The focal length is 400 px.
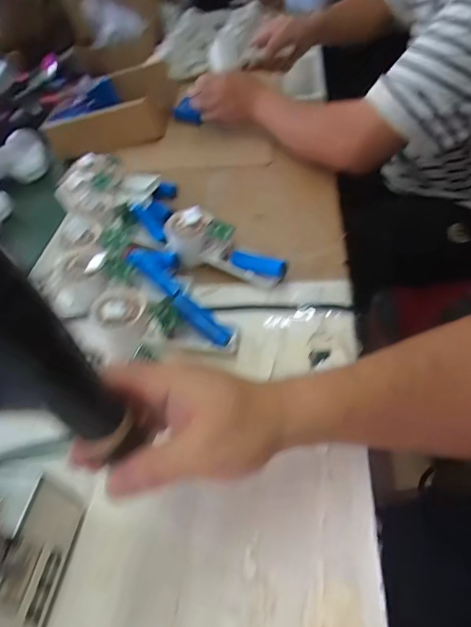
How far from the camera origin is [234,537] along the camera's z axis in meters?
0.314

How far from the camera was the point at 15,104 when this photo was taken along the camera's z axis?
99.8 cm

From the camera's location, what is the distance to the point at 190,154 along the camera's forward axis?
77.1 centimetres

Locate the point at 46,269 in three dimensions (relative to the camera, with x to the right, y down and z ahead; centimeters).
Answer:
(-26.0, -6.1, 56.0)

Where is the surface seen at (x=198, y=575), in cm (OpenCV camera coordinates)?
(-2.8, 19.8, 30.8)

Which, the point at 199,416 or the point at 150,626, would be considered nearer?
the point at 199,416

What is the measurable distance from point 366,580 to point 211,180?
1.959ft

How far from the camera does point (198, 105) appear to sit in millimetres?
774

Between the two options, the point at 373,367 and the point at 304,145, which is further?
the point at 304,145

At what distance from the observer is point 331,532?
0.310m

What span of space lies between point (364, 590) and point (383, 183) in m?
0.685

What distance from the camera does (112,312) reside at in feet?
1.395

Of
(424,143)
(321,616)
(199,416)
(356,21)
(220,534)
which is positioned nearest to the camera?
(199,416)

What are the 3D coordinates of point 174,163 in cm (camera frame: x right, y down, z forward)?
(-12.0, -29.3, 78.8)

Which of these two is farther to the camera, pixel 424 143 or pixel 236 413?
pixel 424 143

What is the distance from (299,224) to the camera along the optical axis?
0.577 metres

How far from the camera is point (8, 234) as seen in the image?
717 mm

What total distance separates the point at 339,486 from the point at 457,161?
58.4 cm

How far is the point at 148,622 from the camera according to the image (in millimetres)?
298

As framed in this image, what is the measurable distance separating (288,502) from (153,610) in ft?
0.413

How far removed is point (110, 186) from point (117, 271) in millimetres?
227

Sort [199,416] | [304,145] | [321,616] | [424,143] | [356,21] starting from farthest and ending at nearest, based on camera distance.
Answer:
1. [356,21]
2. [304,145]
3. [424,143]
4. [321,616]
5. [199,416]

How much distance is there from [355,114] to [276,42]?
42.6 centimetres
